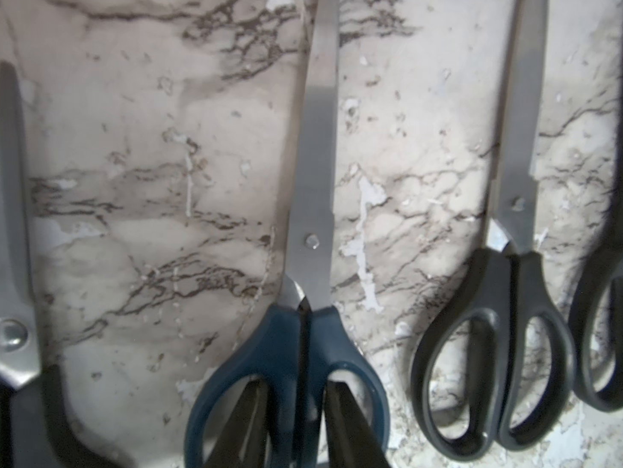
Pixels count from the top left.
Operator: I need the actual distance from pixel (374,263) to pixel (574,278), not the on-screen one. (Unit: cm)
Robot: 9.5 cm
Operator: From where this photo was taken, how far away is pixel (18,257) in cm?
Robot: 7.2 cm
Operator: In this image, is pixel (579,225) over 6 cm away from the camera?
Robot: Yes
